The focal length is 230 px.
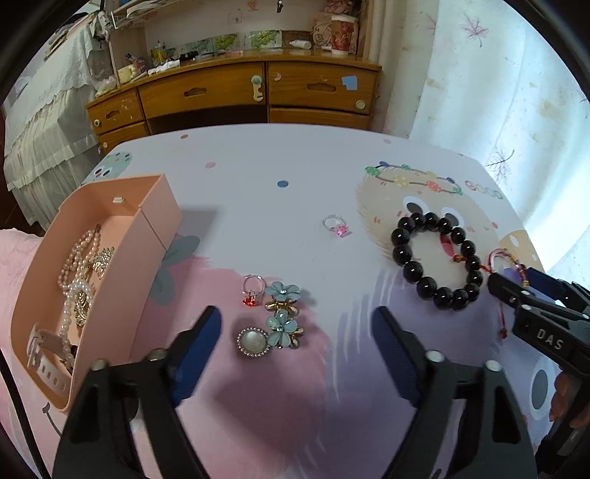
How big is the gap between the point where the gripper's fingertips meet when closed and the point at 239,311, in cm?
3.4

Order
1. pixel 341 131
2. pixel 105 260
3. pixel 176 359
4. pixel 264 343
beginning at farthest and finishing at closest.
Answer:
pixel 341 131 → pixel 105 260 → pixel 264 343 → pixel 176 359

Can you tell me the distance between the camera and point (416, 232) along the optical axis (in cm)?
17.4

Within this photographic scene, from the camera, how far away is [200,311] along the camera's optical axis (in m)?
0.132

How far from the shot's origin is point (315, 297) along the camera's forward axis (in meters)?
0.141

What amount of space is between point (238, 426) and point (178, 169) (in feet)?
0.821

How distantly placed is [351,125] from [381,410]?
75.7 cm

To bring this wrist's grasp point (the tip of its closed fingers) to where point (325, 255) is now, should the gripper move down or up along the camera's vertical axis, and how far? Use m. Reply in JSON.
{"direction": "up", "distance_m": 0.031}

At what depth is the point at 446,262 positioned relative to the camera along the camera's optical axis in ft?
0.513

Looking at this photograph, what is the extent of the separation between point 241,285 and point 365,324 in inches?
3.25

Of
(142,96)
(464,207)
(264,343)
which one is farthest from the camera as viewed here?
(142,96)

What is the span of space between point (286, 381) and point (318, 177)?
6.96 inches

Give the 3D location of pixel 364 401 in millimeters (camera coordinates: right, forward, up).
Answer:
(40, 102, -85)

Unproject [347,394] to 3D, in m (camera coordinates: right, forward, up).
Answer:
(0.030, 0.105, -0.080)

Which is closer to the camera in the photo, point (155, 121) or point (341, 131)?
point (341, 131)

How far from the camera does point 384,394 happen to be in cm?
10.3

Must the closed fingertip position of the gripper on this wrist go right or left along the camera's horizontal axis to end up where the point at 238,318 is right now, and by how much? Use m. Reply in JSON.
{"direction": "left", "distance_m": 0.033}

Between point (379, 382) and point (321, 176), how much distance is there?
0.183 meters

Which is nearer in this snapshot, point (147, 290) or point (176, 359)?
point (176, 359)

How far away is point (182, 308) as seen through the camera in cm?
13.2

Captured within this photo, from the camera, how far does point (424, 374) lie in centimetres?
6.0

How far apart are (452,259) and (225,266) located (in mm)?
181

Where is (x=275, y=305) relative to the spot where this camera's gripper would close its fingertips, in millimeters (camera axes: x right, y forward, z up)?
(-11, 4, 1)

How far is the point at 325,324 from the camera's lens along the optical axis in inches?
5.12

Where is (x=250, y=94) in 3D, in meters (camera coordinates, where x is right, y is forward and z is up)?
(-0.136, 0.584, 0.488)

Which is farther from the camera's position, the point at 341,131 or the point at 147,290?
the point at 341,131

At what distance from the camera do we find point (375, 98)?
56.4 cm
